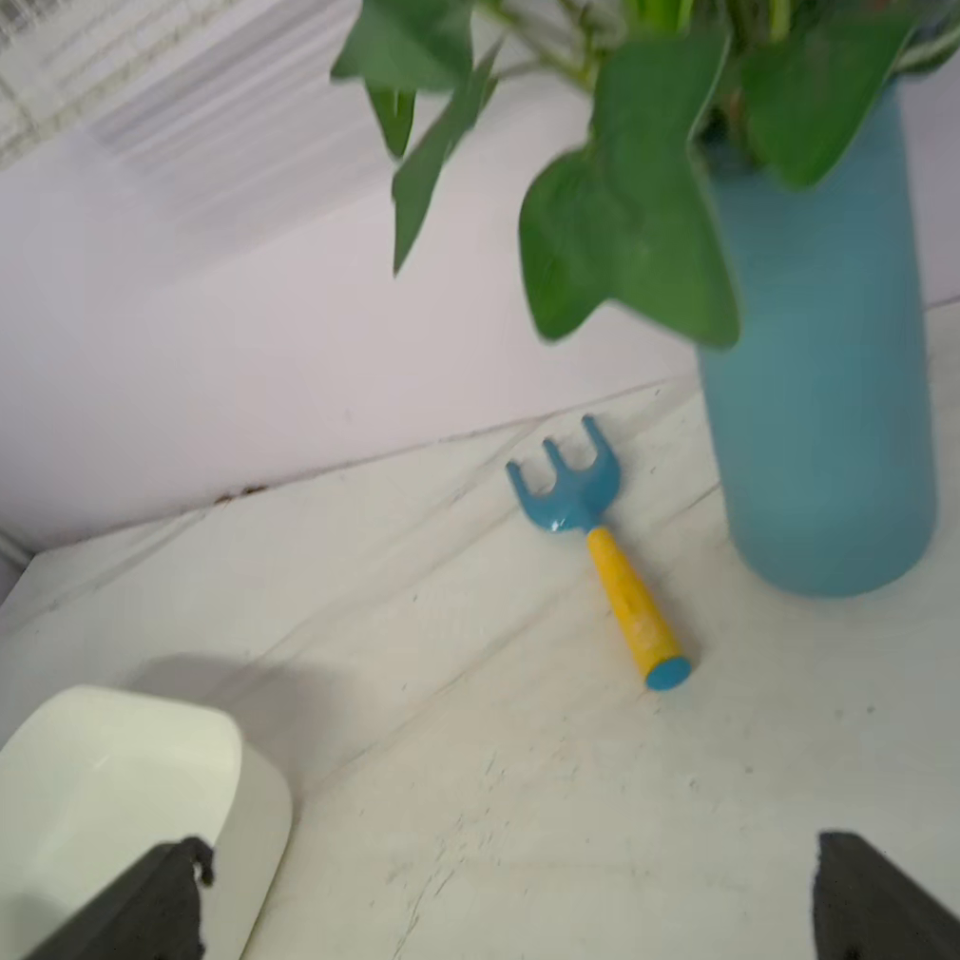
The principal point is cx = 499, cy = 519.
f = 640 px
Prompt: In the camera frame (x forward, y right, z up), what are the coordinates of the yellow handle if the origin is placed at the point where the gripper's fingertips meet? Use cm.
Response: (23.0, 8.4, -2.6)

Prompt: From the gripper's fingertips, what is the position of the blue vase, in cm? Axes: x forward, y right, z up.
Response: (14.8, 12.0, 9.0)

